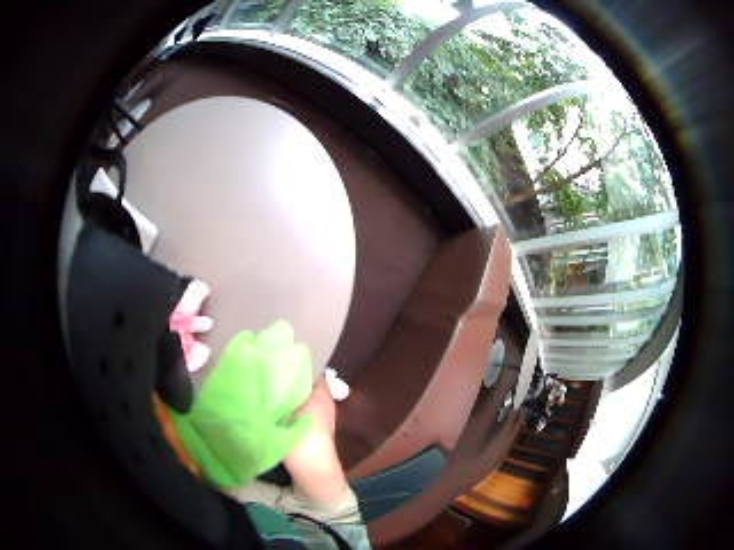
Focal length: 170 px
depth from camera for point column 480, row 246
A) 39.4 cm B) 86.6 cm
B)
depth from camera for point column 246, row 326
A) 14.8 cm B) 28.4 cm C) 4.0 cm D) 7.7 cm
B)
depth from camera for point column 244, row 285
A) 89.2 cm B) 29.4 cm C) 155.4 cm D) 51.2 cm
B)
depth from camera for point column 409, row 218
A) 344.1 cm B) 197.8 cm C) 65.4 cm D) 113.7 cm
D)
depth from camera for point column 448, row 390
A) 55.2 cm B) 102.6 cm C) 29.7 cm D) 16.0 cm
A)
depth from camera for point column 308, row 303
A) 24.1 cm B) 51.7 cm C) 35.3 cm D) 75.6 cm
C)
